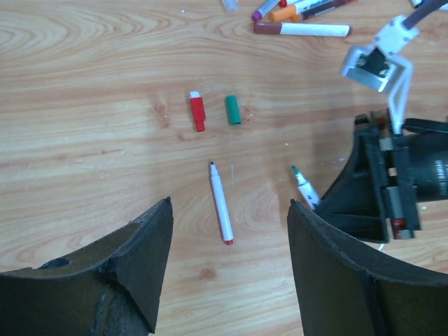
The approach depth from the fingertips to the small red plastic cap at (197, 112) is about 0.16 meters.
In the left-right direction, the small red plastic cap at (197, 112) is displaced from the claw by 0.04 meters to the left.
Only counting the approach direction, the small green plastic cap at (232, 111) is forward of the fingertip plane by 0.17 meters.
